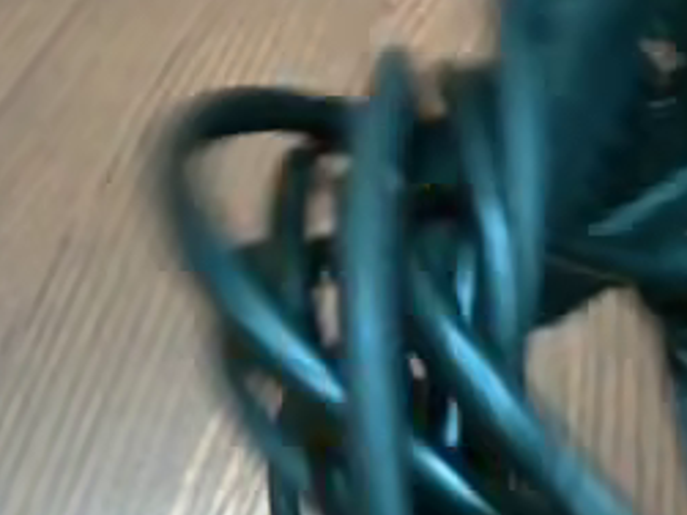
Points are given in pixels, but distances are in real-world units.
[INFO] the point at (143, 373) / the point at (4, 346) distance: 2.9 inches
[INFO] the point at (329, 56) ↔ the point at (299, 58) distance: 0.8 inches
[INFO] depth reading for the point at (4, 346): 18.6 inches
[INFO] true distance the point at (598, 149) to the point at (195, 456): 13.4 inches
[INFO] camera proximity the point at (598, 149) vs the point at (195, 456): the point at (598, 149)
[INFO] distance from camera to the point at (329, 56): 23.4 inches
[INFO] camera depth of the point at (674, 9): 4.7 inches
